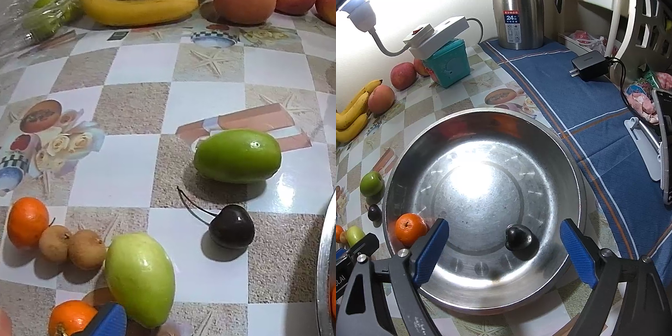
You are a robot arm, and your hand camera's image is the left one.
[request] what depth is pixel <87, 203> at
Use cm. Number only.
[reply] 19.1
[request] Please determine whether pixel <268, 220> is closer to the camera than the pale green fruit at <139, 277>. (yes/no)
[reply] No.
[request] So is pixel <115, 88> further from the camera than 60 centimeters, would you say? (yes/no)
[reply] No.
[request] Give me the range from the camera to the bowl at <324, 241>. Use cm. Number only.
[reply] 12.2
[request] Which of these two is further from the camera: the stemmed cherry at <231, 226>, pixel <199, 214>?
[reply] pixel <199, 214>
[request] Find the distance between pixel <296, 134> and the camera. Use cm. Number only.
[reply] 19.4
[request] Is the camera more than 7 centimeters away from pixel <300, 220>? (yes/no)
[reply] Yes.
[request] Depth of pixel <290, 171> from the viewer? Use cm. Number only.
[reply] 18.0
